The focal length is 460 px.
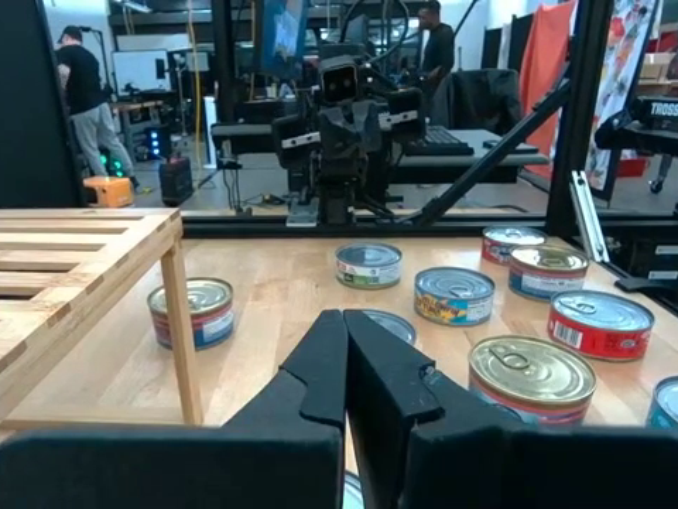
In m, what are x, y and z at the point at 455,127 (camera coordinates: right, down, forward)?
(0.861, -0.944, 3.502)

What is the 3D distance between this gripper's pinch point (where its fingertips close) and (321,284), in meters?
0.471

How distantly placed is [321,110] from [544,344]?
361 millimetres

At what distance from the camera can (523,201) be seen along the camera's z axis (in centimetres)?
106.3

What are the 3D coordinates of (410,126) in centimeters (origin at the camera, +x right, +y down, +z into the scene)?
(8.9, -16.2, 59.0)

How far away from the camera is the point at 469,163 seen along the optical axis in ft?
3.626

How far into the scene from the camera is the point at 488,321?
0.495 m

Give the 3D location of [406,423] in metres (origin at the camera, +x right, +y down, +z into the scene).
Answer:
(0.009, 0.023, 0.062)

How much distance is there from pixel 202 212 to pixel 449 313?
0.528 meters

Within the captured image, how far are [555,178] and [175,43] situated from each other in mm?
4637

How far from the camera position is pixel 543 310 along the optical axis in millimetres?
522

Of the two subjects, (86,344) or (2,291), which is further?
(86,344)

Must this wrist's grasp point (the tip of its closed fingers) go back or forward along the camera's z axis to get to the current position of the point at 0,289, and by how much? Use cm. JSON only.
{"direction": "forward", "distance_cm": 5.8}

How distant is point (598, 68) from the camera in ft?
2.235

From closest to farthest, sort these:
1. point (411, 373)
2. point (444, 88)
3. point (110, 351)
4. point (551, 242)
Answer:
1. point (411, 373)
2. point (110, 351)
3. point (551, 242)
4. point (444, 88)

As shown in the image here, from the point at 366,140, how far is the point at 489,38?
16.770 ft

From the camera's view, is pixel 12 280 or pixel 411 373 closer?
pixel 411 373

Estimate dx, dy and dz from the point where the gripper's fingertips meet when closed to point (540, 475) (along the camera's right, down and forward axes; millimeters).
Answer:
(15, -3, -73)

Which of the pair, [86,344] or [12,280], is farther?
[86,344]

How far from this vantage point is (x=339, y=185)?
745mm

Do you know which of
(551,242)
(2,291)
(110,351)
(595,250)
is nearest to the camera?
(2,291)

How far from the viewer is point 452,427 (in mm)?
58

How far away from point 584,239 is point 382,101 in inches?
14.55

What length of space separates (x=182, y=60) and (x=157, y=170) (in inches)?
44.24

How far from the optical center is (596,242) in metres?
0.685

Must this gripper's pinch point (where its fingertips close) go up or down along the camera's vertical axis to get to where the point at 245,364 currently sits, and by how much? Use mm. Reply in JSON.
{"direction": "down", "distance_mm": 81}

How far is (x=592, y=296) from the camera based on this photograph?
481 millimetres
